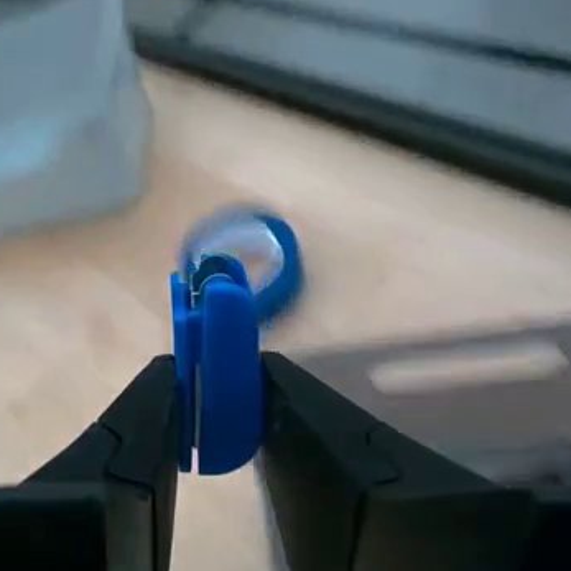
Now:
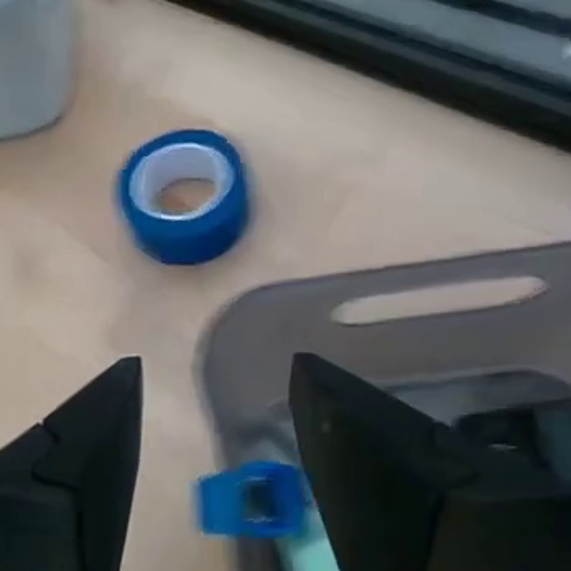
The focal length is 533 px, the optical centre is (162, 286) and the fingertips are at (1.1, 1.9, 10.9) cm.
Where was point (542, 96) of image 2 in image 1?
out of view
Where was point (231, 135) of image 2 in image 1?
[287, 214]
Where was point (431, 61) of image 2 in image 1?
[478, 145]
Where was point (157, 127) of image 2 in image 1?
[219, 205]
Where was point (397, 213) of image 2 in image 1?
[443, 286]
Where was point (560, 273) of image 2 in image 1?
out of view
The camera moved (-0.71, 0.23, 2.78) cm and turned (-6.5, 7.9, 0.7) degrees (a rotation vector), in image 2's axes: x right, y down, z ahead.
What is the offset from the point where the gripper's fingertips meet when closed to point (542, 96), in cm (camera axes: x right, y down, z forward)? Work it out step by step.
In image 1: out of view, so can't triangulate
Depth by eye ≈ 22.6 cm
Right of the camera ≈ 16.3 cm
Down from the camera ≈ -8.2 cm
Offset = (right, down, depth) - fingertips = (16.3, -8.2, 22.6) - (1.1, 1.9, 10.9) = (15.2, -10.1, 11.7) cm
Between the fingers? no
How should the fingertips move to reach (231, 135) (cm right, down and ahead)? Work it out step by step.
In image 1: (287, 214)
Lens distortion: small
Corrected for the turn = (287, 214) rotated by (6.5, -7.9, -0.7) degrees = (212, 152)
Parallax in x = 212 - 231 = -19 px
Pixels from centre = 212 - 162 = 50 px
Depth = (focal length · move right - pixels from centre · move ahead) / parallax = (533 · (-0.71) - 50 · 2.78) / (-19) = (-378.43 - 139) / (-19) = -517.43 / (-19) = 27.2 cm
Right of the camera = (x - centre x) · depth / focal length = (231 - 162) · 27.2 / 533 = 3.5 cm
Down from the camera = (y - centre y) · depth / focal length = (135 - 286) · 27.2 / 533 = -7.7 cm
Offset = (right, down, depth) - fingertips = (3.5, -7.7, 27.2) - (1.1, 1.9, 10.9) = (2.4, -9.6, 16.3) cm
Between the fingers? no
